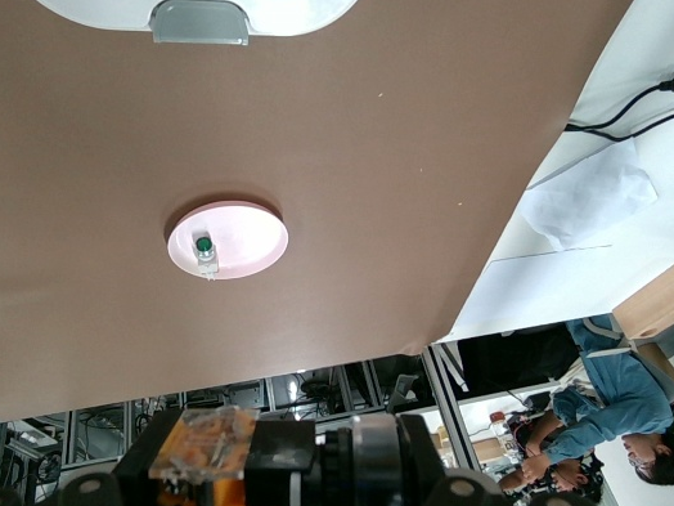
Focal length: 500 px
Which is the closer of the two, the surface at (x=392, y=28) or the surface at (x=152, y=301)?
The surface at (x=392, y=28)
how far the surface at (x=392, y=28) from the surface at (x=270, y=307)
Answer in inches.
22.8in
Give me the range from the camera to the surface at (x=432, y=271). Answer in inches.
38.9in
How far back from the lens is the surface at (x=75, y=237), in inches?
27.3in
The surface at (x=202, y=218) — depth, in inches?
27.9in
